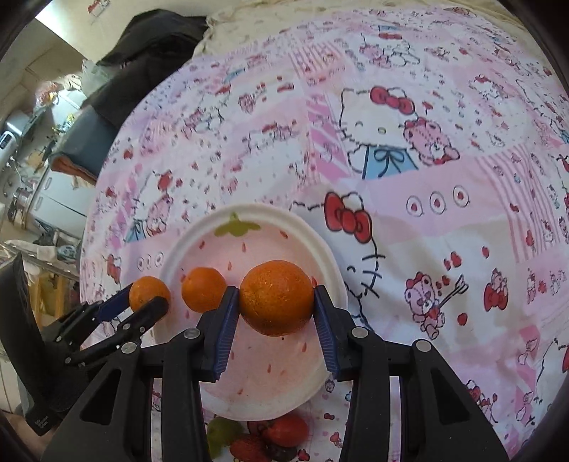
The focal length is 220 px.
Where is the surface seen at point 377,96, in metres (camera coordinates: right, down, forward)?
(0.115, -0.158, 0.192)

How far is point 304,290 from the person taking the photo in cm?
10.3

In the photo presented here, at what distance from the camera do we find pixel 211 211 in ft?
0.717

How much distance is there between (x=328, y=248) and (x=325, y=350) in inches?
3.54

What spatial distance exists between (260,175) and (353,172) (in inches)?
3.73

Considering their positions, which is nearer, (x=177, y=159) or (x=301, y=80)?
(x=301, y=80)

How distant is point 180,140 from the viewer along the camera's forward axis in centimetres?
32.4

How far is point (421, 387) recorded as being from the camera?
4.3 centimetres

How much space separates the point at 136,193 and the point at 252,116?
0.754ft

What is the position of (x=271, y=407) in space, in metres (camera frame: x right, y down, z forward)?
(-0.003, 0.134, 0.133)

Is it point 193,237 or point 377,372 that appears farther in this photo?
point 193,237

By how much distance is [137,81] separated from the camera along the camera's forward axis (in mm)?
503

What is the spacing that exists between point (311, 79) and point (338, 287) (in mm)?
283

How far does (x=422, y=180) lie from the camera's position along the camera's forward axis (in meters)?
0.146

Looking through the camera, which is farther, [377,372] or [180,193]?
[180,193]

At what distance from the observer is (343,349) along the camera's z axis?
6.9 cm

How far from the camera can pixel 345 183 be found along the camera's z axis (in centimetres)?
16.6

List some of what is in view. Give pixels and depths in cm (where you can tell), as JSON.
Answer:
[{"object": "plate", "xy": [256, 210], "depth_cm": 20.0}, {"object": "green grape", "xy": [221, 432]}]
